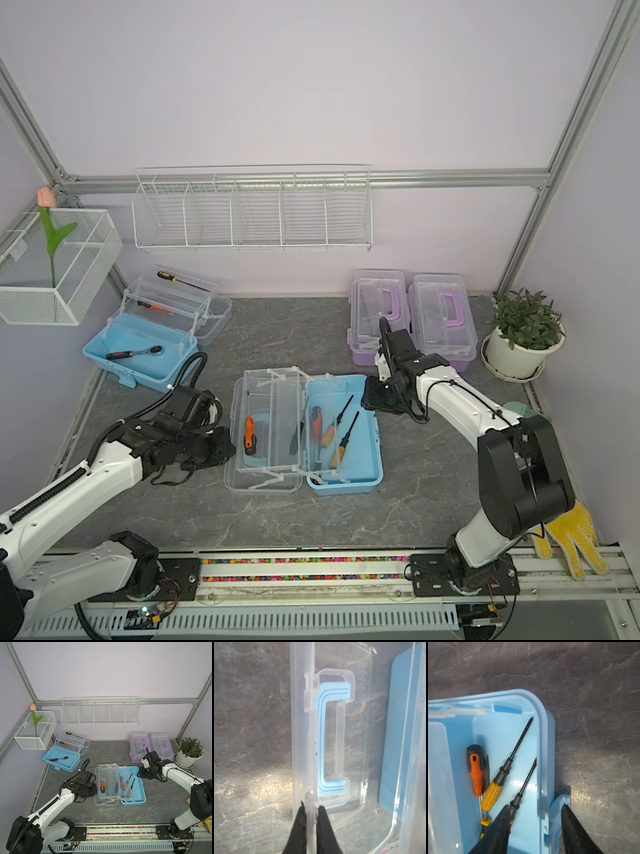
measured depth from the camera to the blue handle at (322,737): 0.166 m
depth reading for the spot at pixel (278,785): 0.152 m
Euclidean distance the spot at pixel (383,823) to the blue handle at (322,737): 0.225 m
